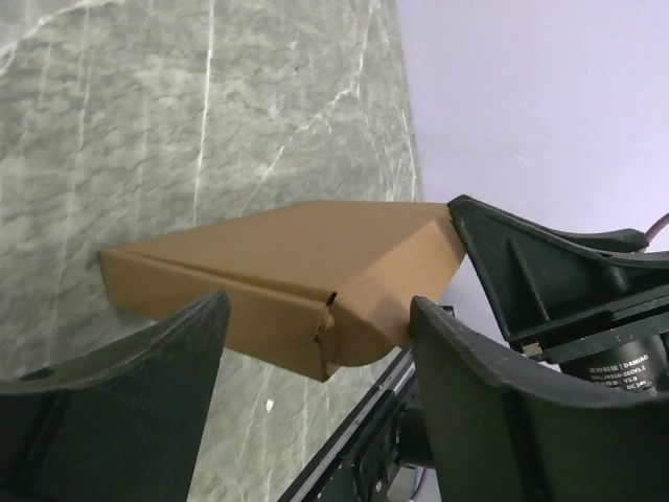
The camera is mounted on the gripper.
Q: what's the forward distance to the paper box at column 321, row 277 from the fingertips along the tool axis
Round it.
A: 1 centimetre
